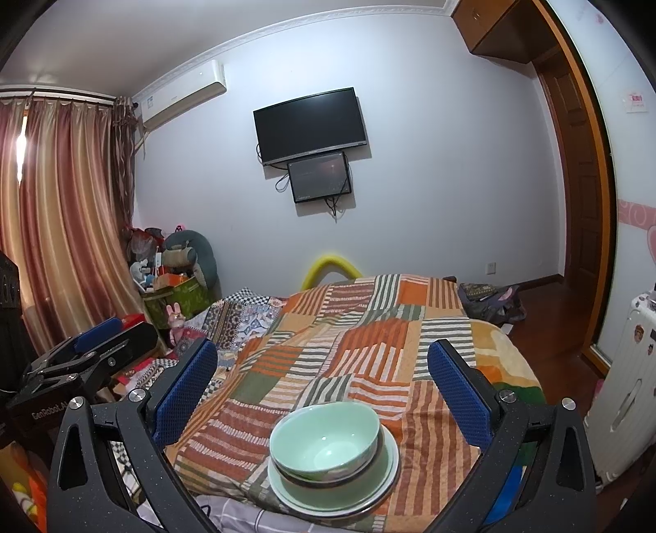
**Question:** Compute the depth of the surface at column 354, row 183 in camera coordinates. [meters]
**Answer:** 1.644 m

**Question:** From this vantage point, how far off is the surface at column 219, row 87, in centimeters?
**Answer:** 146.9 cm

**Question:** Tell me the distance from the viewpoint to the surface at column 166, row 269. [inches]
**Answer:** 65.7 in

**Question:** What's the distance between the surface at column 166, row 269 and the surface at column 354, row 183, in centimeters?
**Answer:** 151.7 cm

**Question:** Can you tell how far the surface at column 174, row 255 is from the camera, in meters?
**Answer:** 1.756 m

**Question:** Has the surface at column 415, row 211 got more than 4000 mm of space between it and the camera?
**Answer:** no

